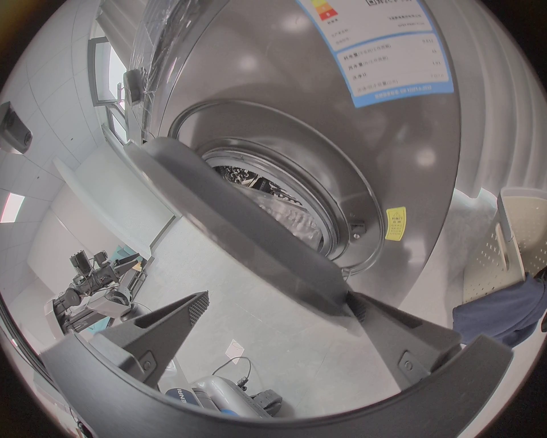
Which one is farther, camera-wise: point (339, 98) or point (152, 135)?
Point (152, 135)
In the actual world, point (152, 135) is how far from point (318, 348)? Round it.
78 cm
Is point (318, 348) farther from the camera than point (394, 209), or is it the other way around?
Point (318, 348)
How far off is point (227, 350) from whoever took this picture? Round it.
58 cm
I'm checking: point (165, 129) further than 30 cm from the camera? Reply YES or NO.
NO
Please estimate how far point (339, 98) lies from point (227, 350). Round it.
93 cm
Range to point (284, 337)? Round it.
52 cm
